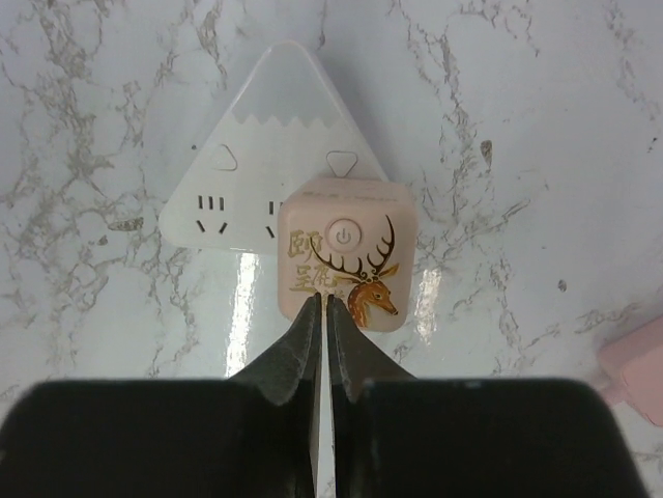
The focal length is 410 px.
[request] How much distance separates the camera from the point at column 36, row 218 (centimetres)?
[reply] 28.3 cm from the camera.
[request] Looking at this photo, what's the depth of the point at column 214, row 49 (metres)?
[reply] Around 0.256 m.
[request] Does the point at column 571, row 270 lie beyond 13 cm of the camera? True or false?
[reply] true
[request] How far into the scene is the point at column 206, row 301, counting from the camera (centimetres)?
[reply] Its depth is about 27.5 cm.
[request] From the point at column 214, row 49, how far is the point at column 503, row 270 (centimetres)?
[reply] It comes to 22.9 cm.
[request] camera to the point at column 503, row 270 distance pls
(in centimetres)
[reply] About 25.1 cm.
